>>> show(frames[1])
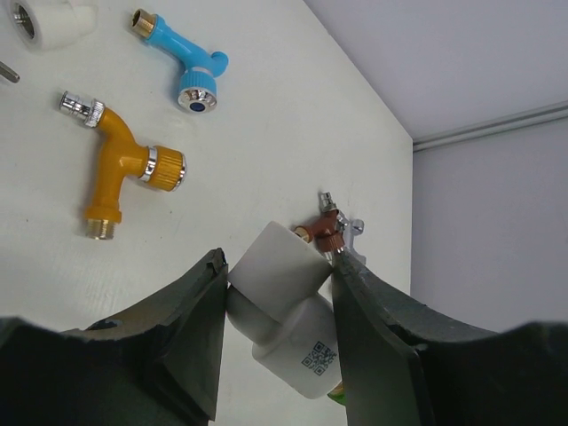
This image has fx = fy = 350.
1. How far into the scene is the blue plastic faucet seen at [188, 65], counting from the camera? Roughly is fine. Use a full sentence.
From the lens, the blue plastic faucet seen at [188, 65] is about 351 mm away.
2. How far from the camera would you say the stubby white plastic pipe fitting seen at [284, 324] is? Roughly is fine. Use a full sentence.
Along the camera's viewing axis, the stubby white plastic pipe fitting seen at [284, 324] is 129 mm out.
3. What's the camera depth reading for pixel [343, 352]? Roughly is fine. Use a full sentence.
The camera sees pixel [343, 352] at a depth of 119 mm.
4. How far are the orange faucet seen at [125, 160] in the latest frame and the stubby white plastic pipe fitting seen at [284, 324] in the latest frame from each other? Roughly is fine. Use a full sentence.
As the crow flies, the orange faucet seen at [125, 160] in the latest frame to the stubby white plastic pipe fitting seen at [284, 324] in the latest frame is 217 mm.
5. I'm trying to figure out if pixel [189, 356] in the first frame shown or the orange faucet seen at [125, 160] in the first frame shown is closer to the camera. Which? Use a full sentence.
When pixel [189, 356] in the first frame shown and the orange faucet seen at [125, 160] in the first frame shown are compared by distance to the camera, the closer is pixel [189, 356] in the first frame shown.
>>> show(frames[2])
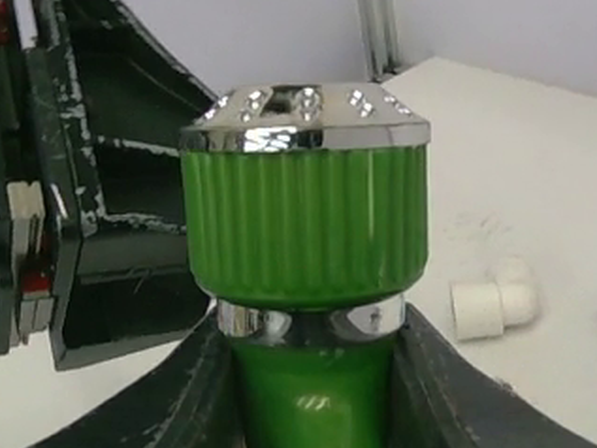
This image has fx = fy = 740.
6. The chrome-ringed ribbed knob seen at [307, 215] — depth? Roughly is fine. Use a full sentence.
Measured from the camera, the chrome-ringed ribbed knob seen at [307, 215] is 99 mm away.
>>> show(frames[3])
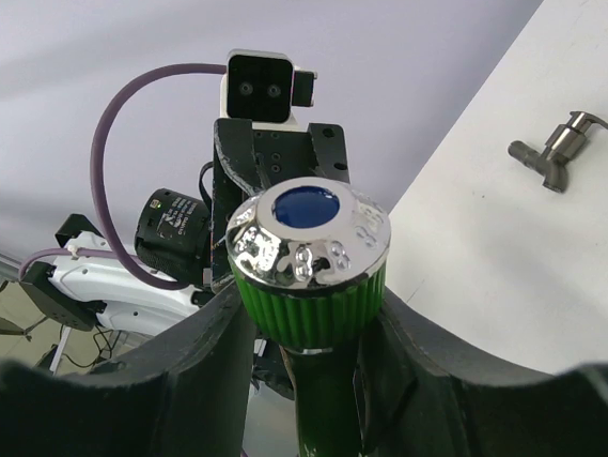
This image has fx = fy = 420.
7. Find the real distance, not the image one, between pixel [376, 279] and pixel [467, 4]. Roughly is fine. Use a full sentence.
Measured in 3D, the distance from pixel [376, 279] to pixel [467, 4] is 743 mm.
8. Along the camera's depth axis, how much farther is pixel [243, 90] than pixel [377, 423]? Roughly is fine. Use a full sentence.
From the camera, pixel [243, 90] is more distant than pixel [377, 423] by 157 mm.
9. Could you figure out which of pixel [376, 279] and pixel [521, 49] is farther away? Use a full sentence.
Depth comparison of pixel [376, 279] and pixel [521, 49]: the farther is pixel [521, 49].
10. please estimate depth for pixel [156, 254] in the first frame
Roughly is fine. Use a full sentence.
The image puts pixel [156, 254] in the first frame at a depth of 320 mm.
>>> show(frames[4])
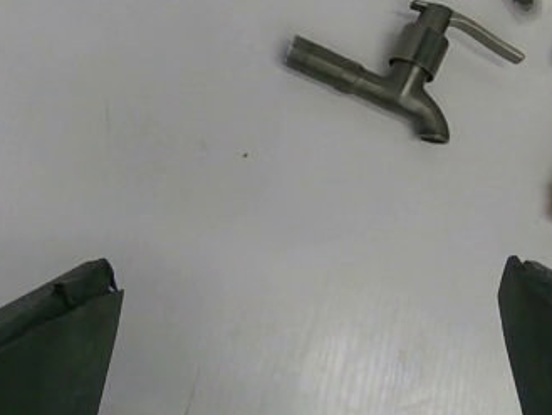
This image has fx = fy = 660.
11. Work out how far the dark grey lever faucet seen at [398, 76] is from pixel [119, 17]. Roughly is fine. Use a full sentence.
The vector from the dark grey lever faucet seen at [398, 76] to pixel [119, 17] has a length of 166 mm.
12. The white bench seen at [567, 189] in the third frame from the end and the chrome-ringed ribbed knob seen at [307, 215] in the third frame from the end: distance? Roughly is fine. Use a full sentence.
Taking depth into account, the white bench seen at [567, 189] in the third frame from the end and the chrome-ringed ribbed knob seen at [307, 215] in the third frame from the end are 525 mm apart.
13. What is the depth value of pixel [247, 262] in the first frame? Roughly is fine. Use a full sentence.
Relative to the camera, pixel [247, 262] in the first frame sits at a depth of 135 mm.
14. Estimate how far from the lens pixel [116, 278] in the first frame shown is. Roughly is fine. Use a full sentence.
Pixel [116, 278] in the first frame shown appears at a camera distance of 290 mm.
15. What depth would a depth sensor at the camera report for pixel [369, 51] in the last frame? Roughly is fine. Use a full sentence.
Seen from the camera, pixel [369, 51] in the last frame lies at a depth of 397 mm.
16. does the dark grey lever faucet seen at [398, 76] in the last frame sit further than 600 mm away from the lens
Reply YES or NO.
NO.
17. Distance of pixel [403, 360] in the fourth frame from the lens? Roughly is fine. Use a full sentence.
Along the camera's viewing axis, pixel [403, 360] in the fourth frame is 364 mm out.
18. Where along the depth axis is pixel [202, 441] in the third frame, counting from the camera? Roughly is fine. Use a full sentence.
The estimated depth of pixel [202, 441] in the third frame from the camera is 79 mm.
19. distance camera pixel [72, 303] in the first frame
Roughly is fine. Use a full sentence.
Along the camera's viewing axis, pixel [72, 303] in the first frame is 263 mm out.
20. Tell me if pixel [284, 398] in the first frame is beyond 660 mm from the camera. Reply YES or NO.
NO.
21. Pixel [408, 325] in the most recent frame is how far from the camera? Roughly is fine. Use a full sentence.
In camera coordinates, pixel [408, 325] in the most recent frame has a depth of 368 mm.
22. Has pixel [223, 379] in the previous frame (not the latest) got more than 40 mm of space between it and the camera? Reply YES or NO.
YES.
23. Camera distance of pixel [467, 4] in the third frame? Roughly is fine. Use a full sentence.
Seen from the camera, pixel [467, 4] in the third frame lies at a depth of 683 mm.
